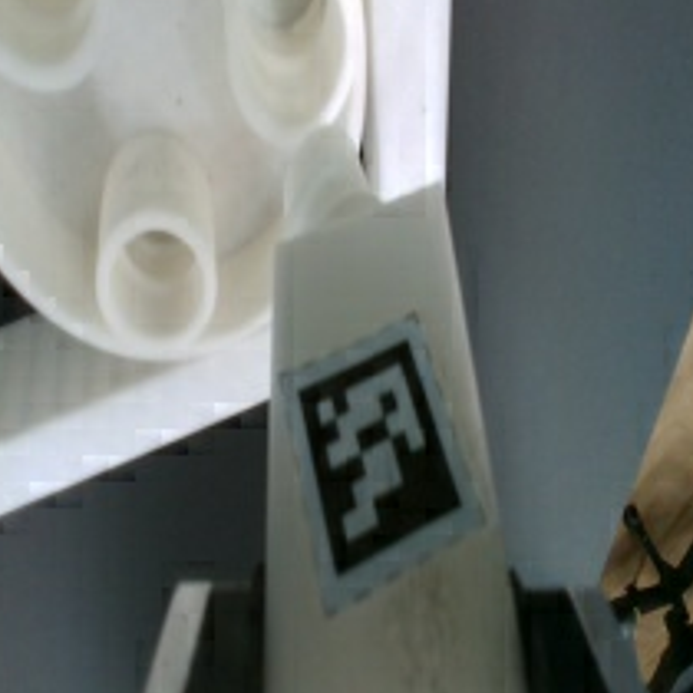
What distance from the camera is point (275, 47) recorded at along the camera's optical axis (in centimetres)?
14.7

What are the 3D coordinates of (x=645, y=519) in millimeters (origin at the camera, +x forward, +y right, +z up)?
(2327, 1335, -436)

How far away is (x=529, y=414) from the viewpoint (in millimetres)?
286

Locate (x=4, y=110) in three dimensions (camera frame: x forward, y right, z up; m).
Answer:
(0.136, -0.089, 0.034)

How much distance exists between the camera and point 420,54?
0.137 meters

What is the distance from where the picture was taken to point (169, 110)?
151 millimetres

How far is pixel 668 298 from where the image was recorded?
0.872 ft

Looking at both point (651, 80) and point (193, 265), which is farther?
point (651, 80)

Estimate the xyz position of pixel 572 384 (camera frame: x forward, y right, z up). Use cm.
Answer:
(28.3, 12.3, -1.2)

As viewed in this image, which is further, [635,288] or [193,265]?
[635,288]

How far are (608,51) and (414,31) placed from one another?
9.5 centimetres

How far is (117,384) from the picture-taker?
168mm

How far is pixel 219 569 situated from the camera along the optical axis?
28.7 centimetres

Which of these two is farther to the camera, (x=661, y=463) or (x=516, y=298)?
(x=661, y=463)

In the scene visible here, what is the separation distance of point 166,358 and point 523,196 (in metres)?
0.141

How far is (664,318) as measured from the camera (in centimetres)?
27.4

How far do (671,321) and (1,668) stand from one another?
1.228 feet

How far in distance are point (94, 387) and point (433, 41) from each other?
12.1 cm

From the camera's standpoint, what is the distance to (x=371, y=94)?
14.4cm

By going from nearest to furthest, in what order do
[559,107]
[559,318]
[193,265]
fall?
[193,265] → [559,107] → [559,318]

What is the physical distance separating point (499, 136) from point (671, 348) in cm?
16.1

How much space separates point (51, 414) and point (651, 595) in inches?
102.33

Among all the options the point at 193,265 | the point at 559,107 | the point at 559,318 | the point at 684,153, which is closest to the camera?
the point at 193,265
